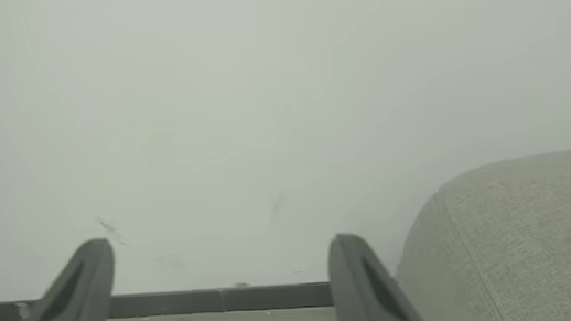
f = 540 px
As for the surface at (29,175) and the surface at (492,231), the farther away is the surface at (29,175).
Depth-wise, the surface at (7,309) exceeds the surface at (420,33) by 18.2 centimetres.
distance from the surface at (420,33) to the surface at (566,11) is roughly 16.1 centimetres
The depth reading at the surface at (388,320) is 9.2 centimetres.
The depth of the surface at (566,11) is 72.0 centimetres.
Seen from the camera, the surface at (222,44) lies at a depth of 73.4 centimetres.
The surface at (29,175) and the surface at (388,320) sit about 83.2 centimetres from each other.
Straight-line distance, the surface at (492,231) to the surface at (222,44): 42.9 centimetres.
